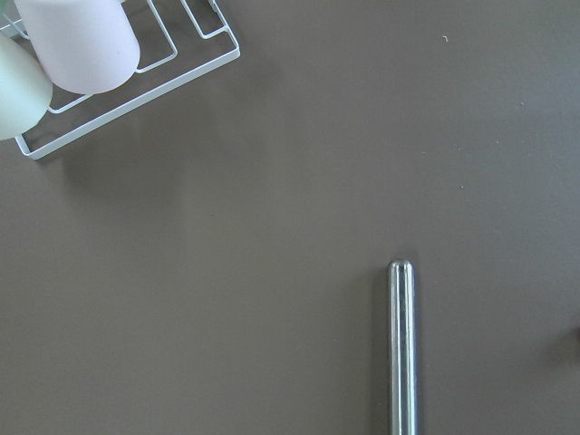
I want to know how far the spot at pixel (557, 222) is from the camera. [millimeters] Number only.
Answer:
404
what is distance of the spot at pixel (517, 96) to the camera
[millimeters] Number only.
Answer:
421
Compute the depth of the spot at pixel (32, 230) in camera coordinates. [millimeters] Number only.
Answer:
394
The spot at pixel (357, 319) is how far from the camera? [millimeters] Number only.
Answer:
388
